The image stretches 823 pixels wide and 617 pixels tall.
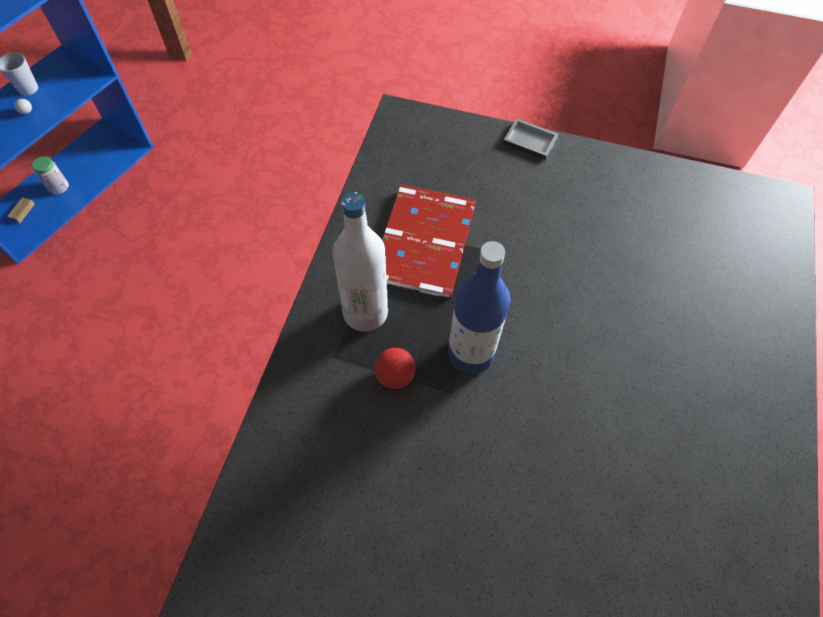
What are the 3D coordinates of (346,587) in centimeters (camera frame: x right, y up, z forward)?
(-9.0, -38.6, 89.9)

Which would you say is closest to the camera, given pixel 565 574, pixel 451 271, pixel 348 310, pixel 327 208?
pixel 565 574

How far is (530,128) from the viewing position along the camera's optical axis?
1304 millimetres

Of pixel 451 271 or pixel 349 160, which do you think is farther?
pixel 349 160

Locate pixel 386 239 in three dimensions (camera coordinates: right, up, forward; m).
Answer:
(-0.044, 0.124, 1.158)

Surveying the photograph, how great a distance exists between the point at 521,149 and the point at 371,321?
48.8 cm

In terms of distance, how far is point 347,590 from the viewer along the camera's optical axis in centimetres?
89.8

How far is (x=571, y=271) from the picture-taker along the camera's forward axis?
115.0cm

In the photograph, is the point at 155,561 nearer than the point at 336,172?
Yes

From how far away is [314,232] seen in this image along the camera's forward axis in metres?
1.935

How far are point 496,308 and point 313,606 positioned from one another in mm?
476

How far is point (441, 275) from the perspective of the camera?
44.20 inches

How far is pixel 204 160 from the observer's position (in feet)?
6.773

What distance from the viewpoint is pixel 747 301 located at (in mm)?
1124

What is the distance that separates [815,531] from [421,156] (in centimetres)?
90.3

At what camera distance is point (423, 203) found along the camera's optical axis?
3.927 ft

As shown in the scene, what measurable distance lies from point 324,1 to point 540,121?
3.173 ft

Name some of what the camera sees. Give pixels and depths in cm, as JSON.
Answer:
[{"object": "tray", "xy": [530, 139], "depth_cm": 129.3}, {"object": "book", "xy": [426, 239], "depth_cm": 115.8}]
